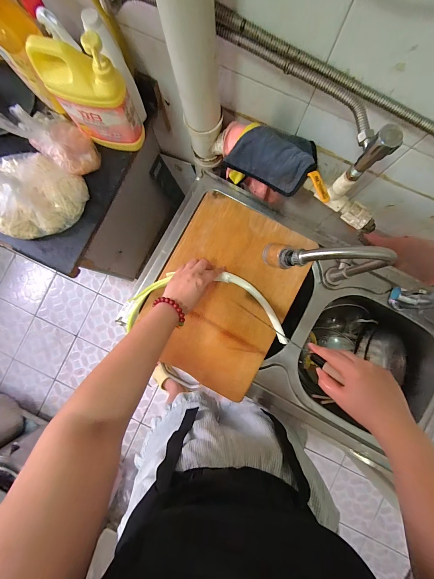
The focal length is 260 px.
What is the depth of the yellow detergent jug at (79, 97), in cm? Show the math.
Opposite edges: (29, 36), (138, 150)
Physical span ≈ 30.5 cm
Apparent span = √((138 − 29)² + (150 − 36)²) = 158 px
Depth = focal length × physical span ÷ apparent span = 260 × 30.5 ÷ 158 = 50.2 cm
